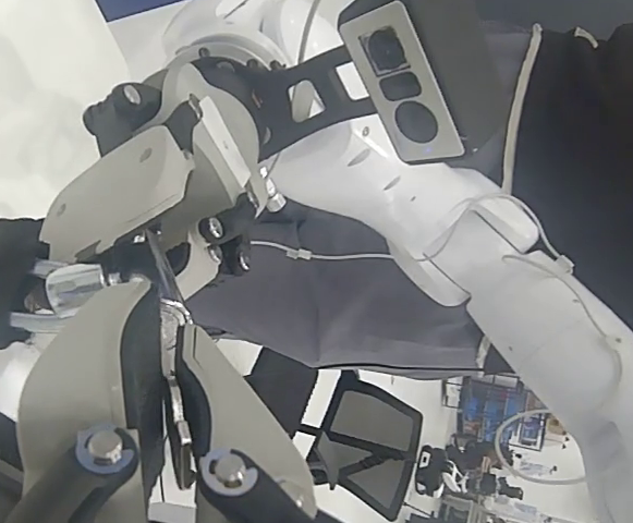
### Pick the nearer of the key at (172, 412) and the point at (191, 175).
The key at (172, 412)

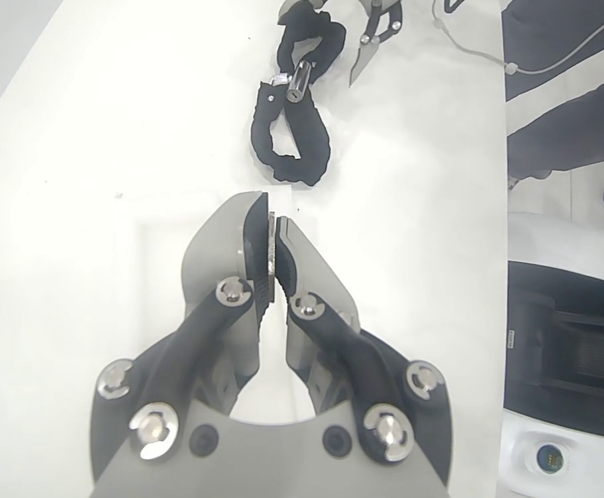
### Pick the nearer of the point at (329, 86) and the thin metal key at (274, 247).
The thin metal key at (274, 247)

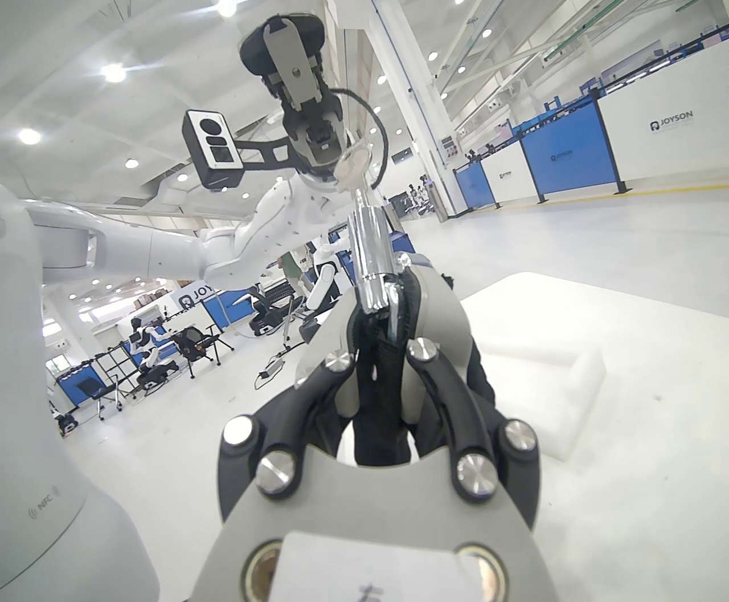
### Pick the nearer of the point at (253, 382) and the lock at (368, 251).
The lock at (368, 251)

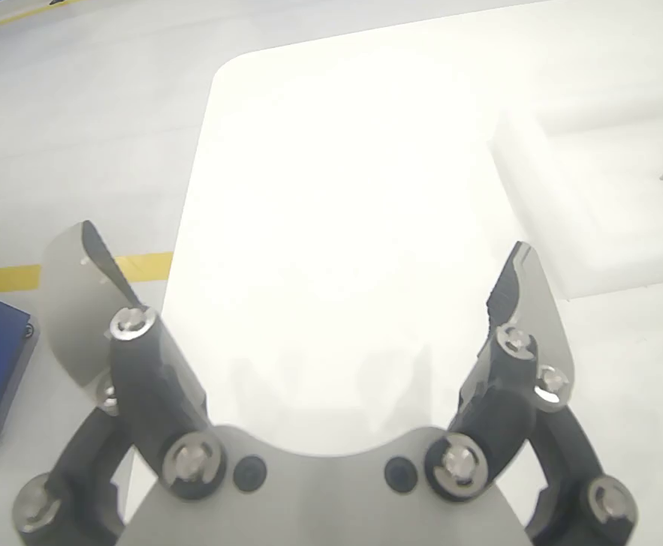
### Pick the nearer of the point at (124, 96) and the point at (613, 138).
The point at (613, 138)

